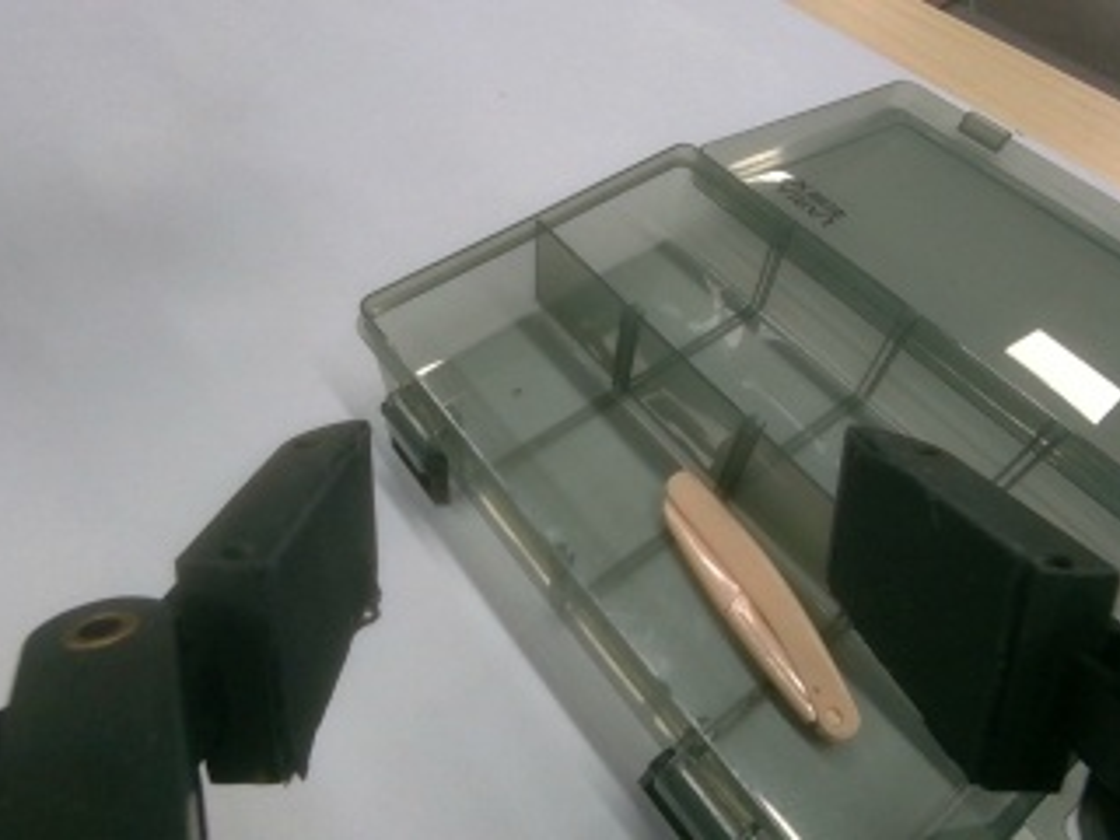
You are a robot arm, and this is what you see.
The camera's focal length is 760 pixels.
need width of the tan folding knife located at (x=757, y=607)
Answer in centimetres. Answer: About 1.9 centimetres.
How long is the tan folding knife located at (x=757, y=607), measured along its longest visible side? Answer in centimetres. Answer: About 8.0 centimetres.
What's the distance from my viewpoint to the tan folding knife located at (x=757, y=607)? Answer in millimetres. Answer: About 200 millimetres.
